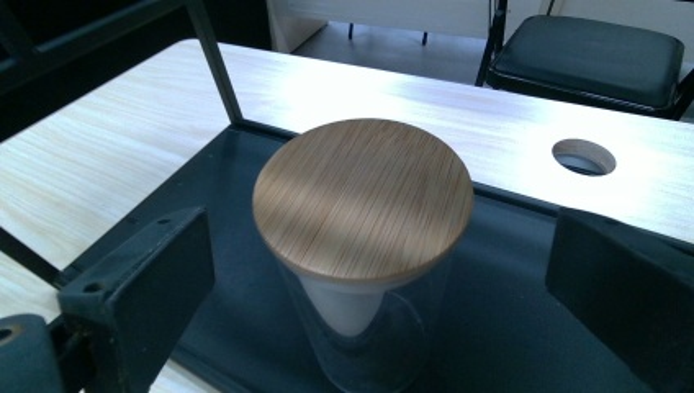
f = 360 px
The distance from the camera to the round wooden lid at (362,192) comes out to 107 millimetres.
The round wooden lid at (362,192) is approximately 64 millimetres in width.
